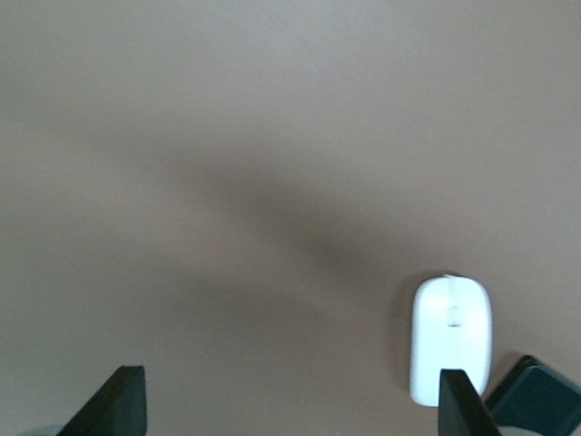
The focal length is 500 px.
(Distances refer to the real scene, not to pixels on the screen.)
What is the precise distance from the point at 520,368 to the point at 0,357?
0.415 metres

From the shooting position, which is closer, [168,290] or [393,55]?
[393,55]

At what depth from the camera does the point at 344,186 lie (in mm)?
366

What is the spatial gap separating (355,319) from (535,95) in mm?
218

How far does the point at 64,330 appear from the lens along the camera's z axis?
40.2 cm

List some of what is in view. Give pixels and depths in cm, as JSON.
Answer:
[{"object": "mouse", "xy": [452, 337], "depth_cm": 37.5}, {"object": "phone", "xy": [540, 399], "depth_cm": 40.0}]

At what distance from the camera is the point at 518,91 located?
344 millimetres

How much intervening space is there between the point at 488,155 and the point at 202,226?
21.9 cm

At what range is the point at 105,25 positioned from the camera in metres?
0.337

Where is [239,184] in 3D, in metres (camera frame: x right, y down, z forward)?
(-0.037, -0.025, 0.367)

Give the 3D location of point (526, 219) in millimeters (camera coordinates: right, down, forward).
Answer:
(182, 2, 371)

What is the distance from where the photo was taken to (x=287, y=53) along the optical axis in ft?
1.116

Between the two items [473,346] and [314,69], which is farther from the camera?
[473,346]

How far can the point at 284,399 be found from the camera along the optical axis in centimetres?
41.8

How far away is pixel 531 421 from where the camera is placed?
40.5cm

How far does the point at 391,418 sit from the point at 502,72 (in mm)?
293

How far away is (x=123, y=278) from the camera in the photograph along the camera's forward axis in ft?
1.277

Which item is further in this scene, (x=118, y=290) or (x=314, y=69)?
(x=118, y=290)
